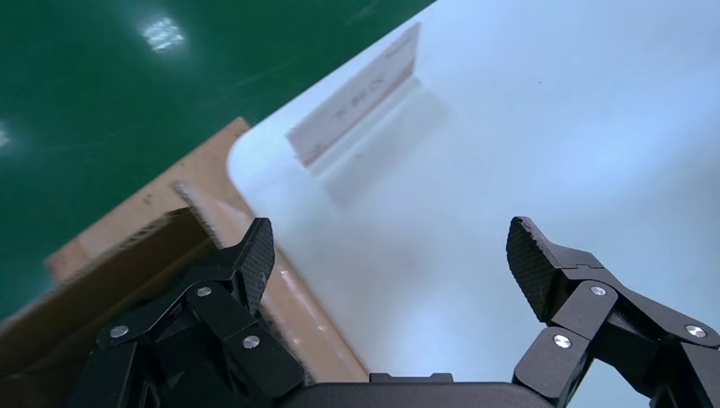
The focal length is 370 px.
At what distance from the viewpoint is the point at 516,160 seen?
1.399 feet

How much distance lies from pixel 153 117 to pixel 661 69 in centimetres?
61.4

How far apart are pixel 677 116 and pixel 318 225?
1.442ft

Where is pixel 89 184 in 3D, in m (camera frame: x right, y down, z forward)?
(-0.325, -0.029, 0.439)

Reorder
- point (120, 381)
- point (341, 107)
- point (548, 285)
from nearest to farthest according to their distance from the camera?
1. point (120, 381)
2. point (548, 285)
3. point (341, 107)

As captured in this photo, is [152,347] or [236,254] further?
[236,254]

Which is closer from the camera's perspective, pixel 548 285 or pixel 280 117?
pixel 548 285

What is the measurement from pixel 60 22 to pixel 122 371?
0.56 m

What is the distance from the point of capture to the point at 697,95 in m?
0.43

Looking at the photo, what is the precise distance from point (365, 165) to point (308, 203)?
78 mm

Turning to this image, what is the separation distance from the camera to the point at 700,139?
0.43m

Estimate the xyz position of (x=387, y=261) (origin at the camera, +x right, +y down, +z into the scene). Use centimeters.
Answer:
(3.0, 5.9, 41.5)

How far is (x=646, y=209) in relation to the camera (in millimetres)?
419

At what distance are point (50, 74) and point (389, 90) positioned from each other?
0.42 meters

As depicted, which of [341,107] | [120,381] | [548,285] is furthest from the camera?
[341,107]

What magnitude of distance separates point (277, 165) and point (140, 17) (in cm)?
26.2

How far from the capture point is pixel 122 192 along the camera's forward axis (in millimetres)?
437

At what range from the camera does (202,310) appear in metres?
0.10

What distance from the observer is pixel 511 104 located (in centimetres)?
43.3

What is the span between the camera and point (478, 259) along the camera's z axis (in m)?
0.41

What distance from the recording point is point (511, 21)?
0.44 m

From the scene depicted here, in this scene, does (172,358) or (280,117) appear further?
(280,117)

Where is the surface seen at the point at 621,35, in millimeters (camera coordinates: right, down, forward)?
(315, -209, 441)
